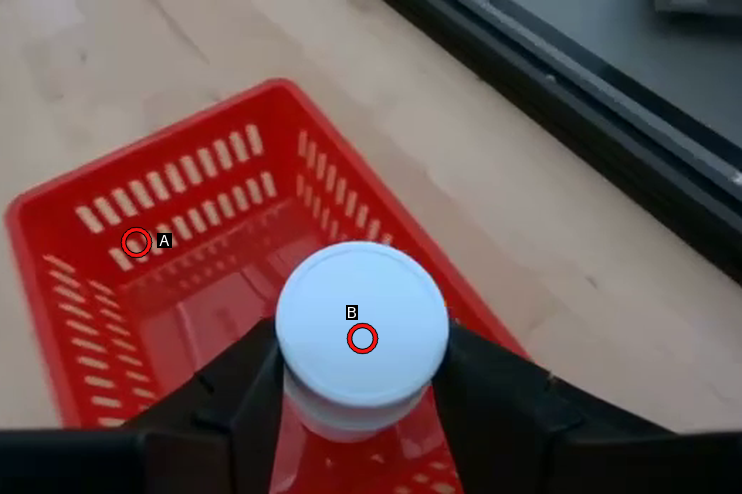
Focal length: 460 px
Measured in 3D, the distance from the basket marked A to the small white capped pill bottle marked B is 12.8 centimetres.
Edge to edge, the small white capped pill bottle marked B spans 3.4 centimetres.
